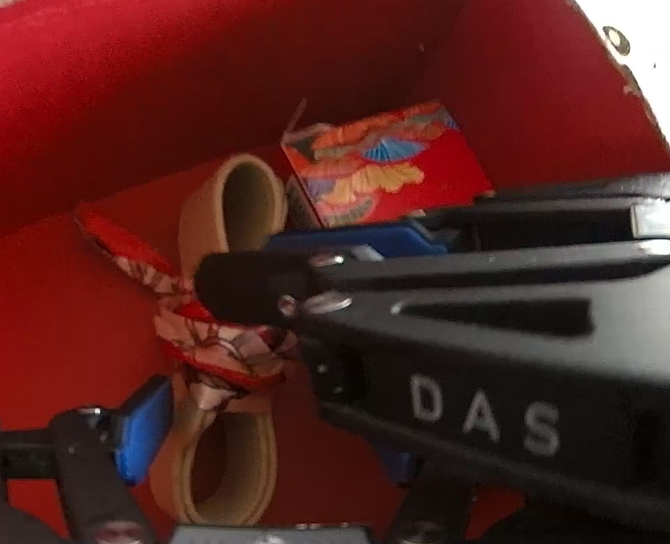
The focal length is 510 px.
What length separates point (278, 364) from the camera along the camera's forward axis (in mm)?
156

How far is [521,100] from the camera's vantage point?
17.9cm

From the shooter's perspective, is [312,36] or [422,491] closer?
[422,491]

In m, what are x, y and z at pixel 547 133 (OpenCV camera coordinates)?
(0.081, -0.051, 0.174)

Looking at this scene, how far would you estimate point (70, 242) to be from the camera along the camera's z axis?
0.195 metres

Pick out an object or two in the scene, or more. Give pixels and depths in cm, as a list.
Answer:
- red box [54,96]: 12.8 cm

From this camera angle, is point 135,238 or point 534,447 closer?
point 534,447

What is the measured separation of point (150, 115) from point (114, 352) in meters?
0.095

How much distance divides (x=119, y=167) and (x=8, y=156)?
0.167 feet

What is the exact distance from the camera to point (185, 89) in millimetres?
161

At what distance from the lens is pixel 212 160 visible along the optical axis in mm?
222

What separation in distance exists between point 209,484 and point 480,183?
0.540ft

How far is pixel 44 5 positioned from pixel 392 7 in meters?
0.121

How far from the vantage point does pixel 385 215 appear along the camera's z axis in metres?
0.190

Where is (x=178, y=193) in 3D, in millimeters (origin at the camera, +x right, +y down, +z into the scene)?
(-68, -34, 214)

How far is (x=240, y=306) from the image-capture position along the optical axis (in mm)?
123

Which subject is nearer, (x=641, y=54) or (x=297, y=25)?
(x=297, y=25)

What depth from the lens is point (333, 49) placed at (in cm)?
18.0
